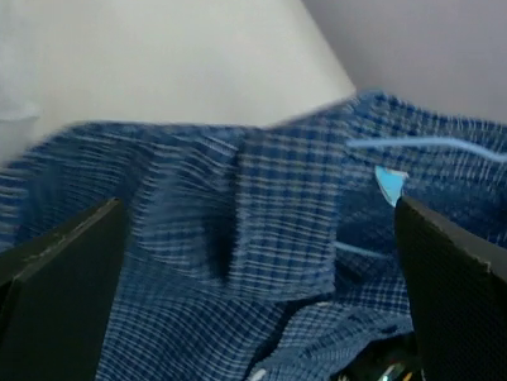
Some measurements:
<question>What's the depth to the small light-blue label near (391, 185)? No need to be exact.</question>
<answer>25 centimeters</answer>
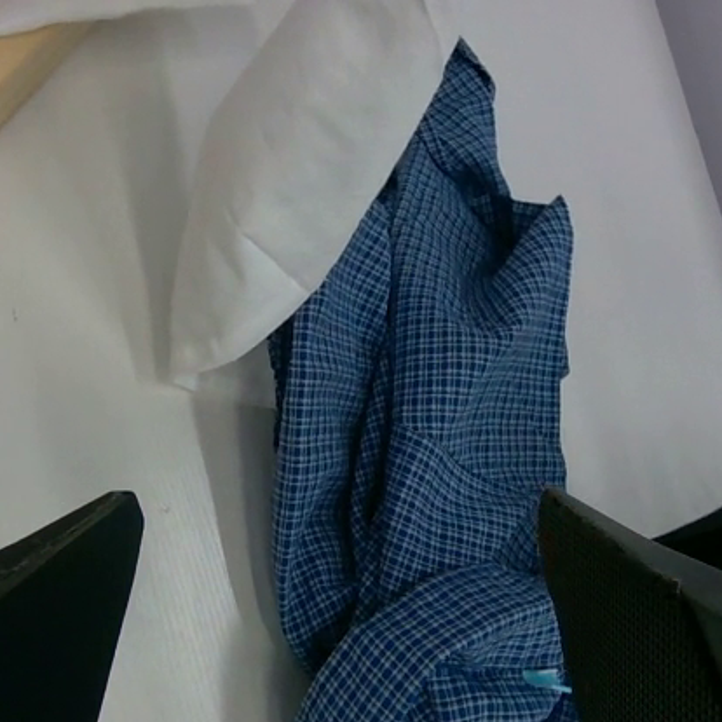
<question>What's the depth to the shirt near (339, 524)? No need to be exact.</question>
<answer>36 centimeters</answer>
